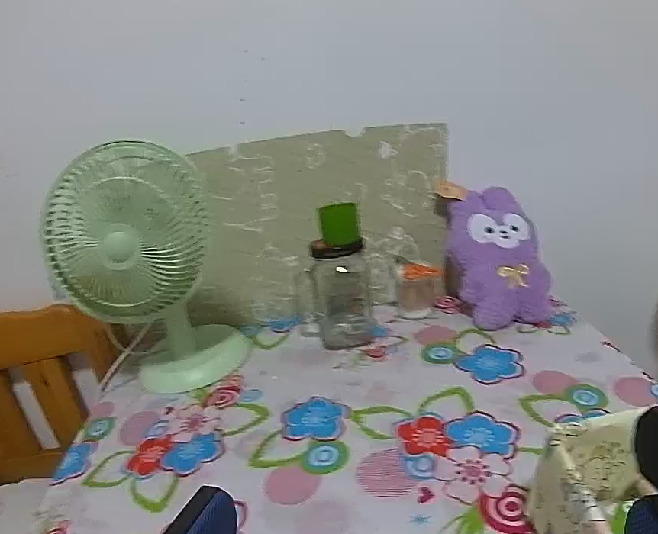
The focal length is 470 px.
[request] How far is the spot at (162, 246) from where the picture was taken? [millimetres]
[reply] Its depth is about 504 millimetres.
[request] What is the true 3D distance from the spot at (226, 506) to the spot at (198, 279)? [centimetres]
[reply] Estimated: 46.8 centimetres.
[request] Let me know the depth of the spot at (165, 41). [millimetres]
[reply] It's roughly 639 millimetres from the lens.
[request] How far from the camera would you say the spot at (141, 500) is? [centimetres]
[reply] It's about 39.6 centimetres away.
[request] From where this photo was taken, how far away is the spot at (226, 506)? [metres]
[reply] 0.105 metres.
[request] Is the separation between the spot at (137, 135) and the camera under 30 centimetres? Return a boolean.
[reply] False
